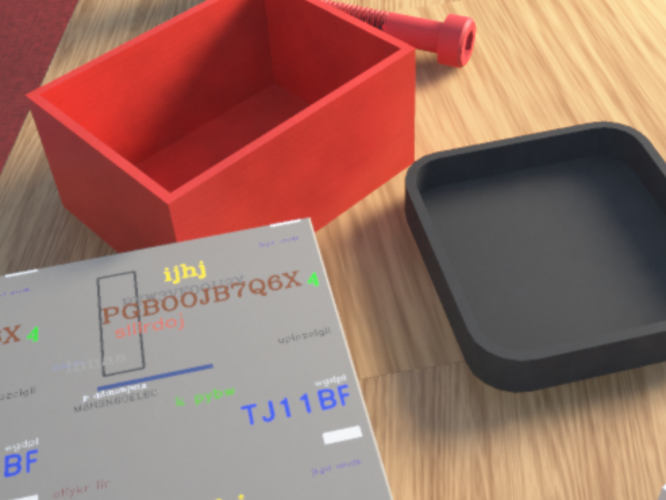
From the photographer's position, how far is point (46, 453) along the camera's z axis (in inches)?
13.66

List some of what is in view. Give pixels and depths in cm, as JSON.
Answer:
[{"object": "bolt", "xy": [422, 33], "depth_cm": 58.8}, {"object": "tray", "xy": [572, 256], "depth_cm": 47.7}, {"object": "bin", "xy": [219, 107], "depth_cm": 56.8}]

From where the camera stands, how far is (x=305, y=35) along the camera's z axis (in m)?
0.540

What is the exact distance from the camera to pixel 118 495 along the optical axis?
0.333 meters

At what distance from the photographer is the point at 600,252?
478 millimetres

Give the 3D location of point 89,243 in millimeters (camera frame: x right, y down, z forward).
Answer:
(-127, -3, 506)

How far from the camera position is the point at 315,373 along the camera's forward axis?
14.39 inches

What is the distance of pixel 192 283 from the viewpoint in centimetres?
40.2

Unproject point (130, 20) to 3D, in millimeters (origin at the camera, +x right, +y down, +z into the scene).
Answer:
(-138, -156, 657)

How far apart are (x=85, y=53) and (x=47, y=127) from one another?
0.173m

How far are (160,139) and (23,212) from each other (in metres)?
0.085

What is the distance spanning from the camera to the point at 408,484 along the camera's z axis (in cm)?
39.6

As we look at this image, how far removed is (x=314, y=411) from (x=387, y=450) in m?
0.067

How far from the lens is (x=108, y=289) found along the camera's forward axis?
0.402m
